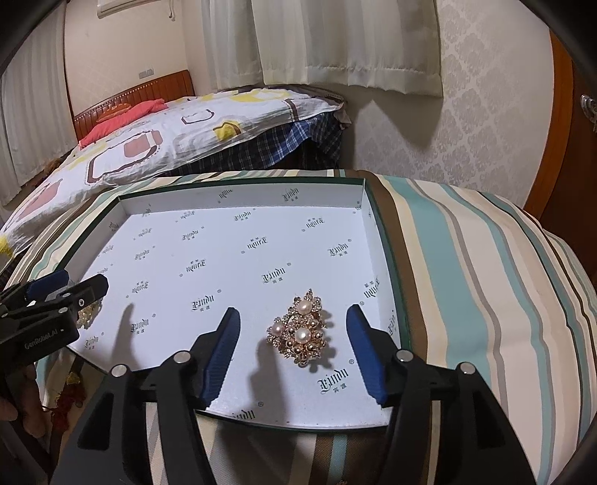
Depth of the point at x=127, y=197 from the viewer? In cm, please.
25.2

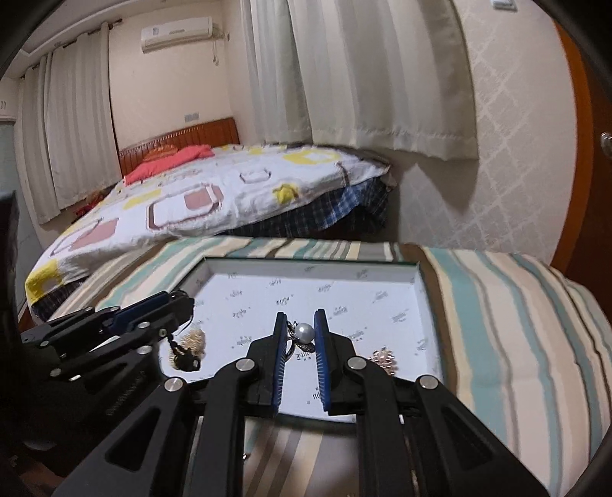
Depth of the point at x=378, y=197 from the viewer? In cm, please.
93.2

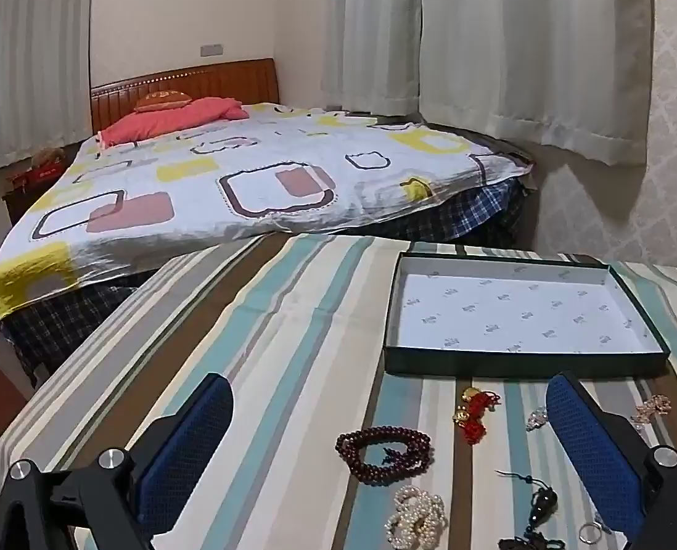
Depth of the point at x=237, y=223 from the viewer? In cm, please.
72.8

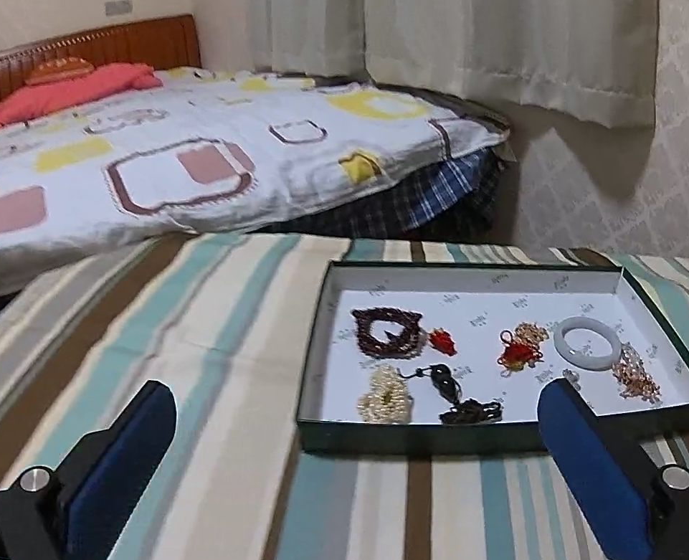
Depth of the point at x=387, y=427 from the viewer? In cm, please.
26.7

